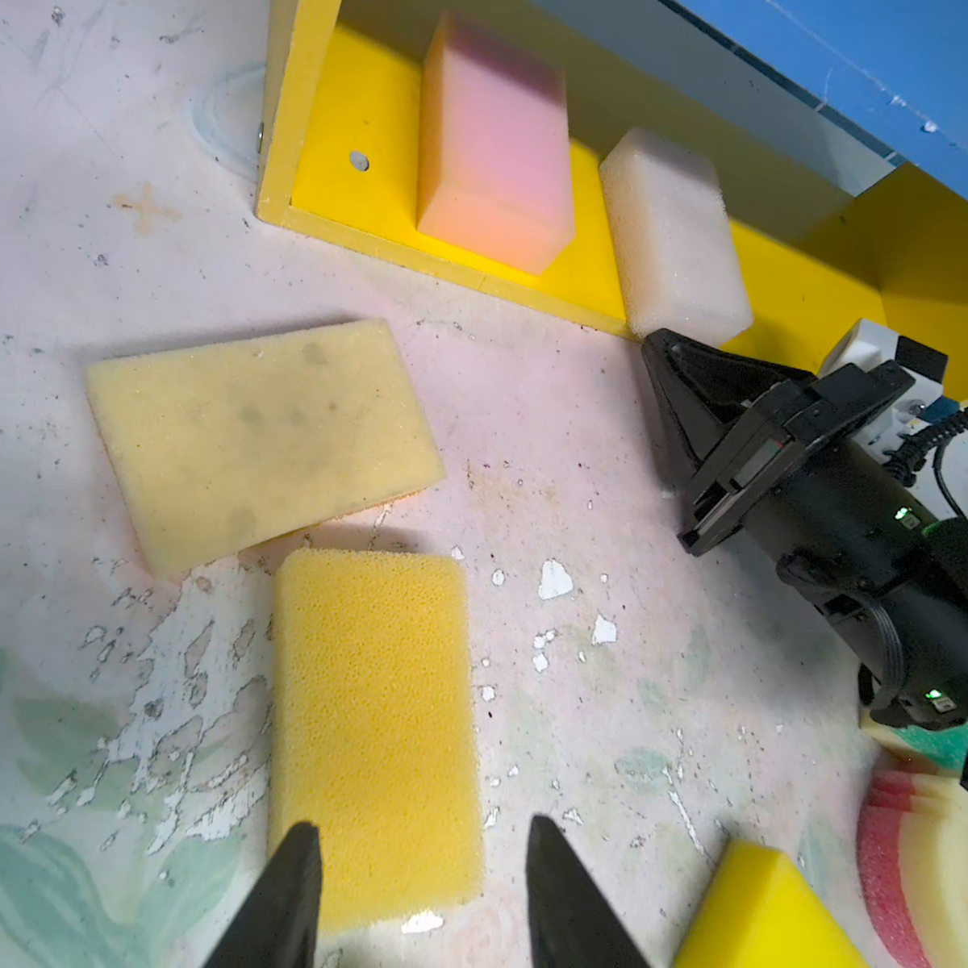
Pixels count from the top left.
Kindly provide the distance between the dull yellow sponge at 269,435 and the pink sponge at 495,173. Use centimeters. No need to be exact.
16 cm.
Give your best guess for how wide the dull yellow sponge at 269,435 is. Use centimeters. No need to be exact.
7 cm.
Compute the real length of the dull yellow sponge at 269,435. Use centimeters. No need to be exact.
11 cm.
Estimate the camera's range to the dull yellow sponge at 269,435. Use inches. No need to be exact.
8 in.
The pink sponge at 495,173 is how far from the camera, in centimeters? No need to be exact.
24 cm.
